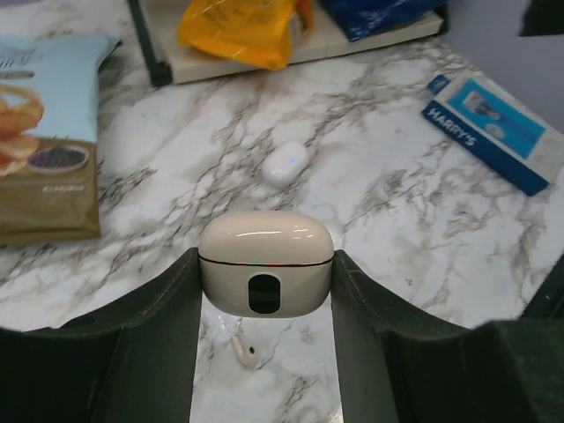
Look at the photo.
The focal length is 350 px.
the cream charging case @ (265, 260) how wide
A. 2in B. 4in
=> A.
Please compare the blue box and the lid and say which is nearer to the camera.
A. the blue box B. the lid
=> B.
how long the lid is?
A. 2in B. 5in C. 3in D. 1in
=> A.
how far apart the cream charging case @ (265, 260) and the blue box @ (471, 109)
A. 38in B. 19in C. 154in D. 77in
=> B.
